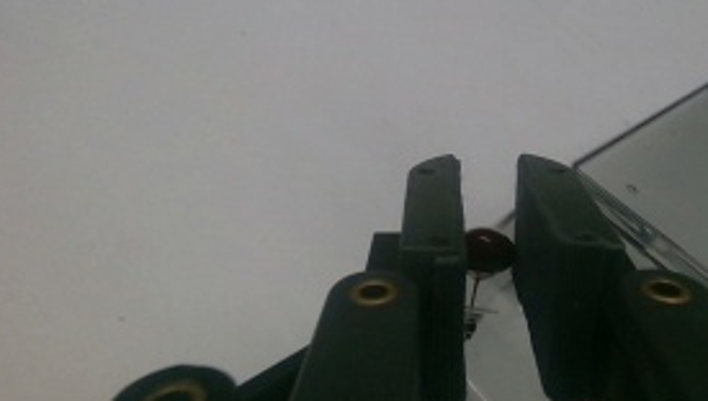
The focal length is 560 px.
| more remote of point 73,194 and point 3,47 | point 3,47 |
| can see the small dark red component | yes |
